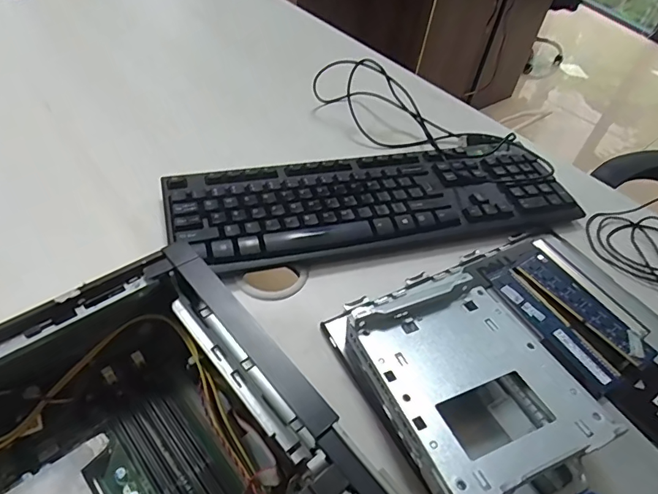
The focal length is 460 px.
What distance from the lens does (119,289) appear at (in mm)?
287

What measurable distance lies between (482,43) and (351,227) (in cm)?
200.0

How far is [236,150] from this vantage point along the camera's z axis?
0.585 metres

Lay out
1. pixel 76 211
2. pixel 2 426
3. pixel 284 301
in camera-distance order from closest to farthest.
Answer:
pixel 2 426
pixel 284 301
pixel 76 211

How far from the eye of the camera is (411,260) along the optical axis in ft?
1.450

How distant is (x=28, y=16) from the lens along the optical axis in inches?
30.93

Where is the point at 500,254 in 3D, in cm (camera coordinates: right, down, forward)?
(16.9, 0.7, 45.3)

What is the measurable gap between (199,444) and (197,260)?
0.120m

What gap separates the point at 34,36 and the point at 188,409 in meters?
0.739

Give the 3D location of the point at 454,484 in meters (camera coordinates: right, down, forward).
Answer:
(0.074, 0.140, 0.270)

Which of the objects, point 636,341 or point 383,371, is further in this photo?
point 636,341

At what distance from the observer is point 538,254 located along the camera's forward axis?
1.497 feet

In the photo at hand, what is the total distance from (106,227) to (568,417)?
42.6cm

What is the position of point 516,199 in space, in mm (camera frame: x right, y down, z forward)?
(206, -52, 505)

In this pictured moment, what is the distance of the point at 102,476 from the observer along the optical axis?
0.283 meters

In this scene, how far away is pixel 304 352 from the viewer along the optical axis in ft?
1.242

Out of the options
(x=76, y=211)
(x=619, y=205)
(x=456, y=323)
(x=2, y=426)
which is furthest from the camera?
(x=619, y=205)

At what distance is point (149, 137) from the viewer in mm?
562

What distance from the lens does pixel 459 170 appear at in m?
0.532

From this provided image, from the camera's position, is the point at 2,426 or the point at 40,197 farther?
the point at 40,197

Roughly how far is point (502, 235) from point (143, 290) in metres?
0.363

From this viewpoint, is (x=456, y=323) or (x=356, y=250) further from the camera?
(x=356, y=250)

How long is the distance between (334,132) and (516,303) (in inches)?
12.91
